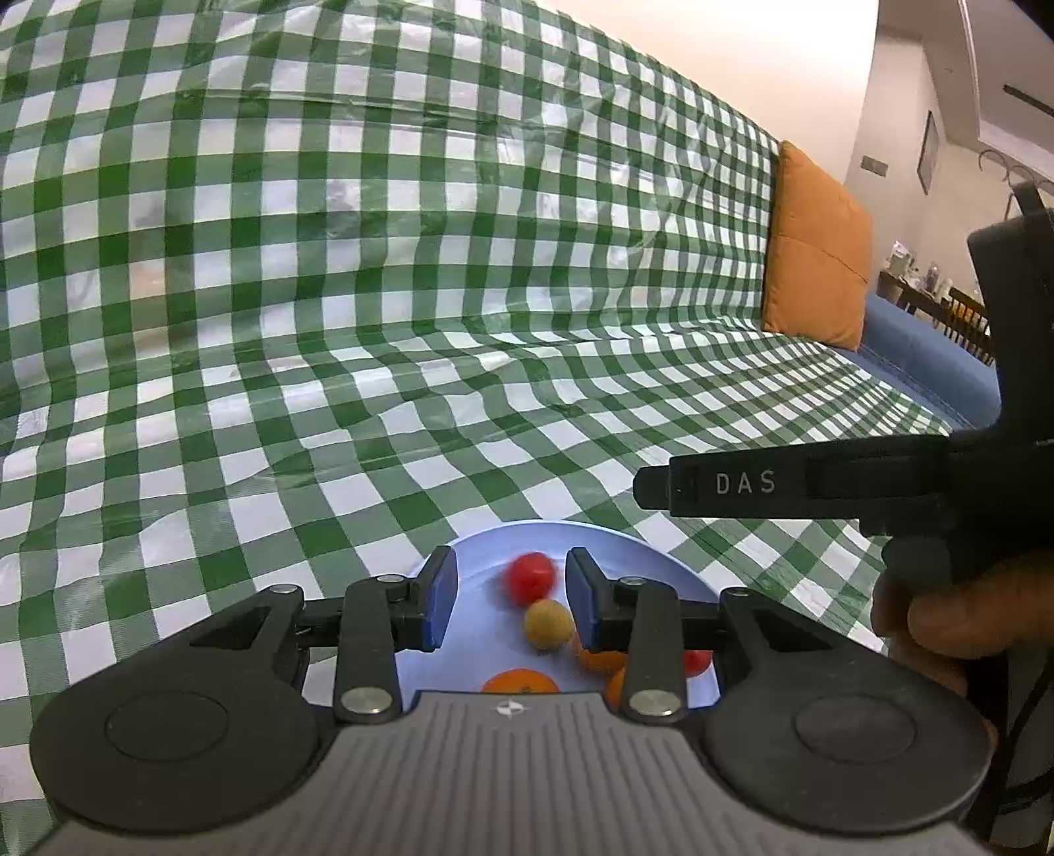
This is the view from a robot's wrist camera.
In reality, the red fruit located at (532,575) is 2.9 cm wide.
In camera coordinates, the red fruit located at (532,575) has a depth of 24.8 cm.
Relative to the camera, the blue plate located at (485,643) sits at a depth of 22.9 cm.
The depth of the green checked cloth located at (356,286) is 43.5 cm.
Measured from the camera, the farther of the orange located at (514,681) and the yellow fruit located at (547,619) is the yellow fruit.
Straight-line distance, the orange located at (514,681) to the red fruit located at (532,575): 6.9 cm.
